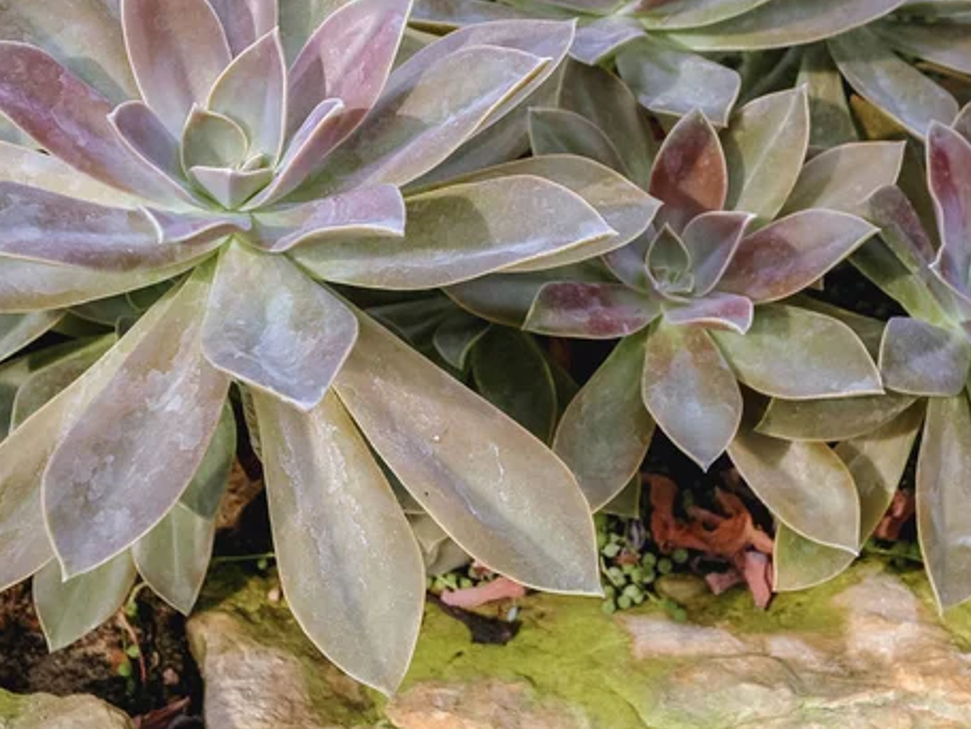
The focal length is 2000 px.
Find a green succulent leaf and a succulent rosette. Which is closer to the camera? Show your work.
Green succulent leaf: pixel (341, 542), depth ~ 46.0 cm
Succulent rosette: pixel (708, 297), depth ~ 50.8 cm
Comparison: 46.0 < 50.8
Answer: green succulent leaf
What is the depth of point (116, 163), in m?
0.46
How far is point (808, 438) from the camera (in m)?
0.50
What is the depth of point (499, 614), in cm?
55.0
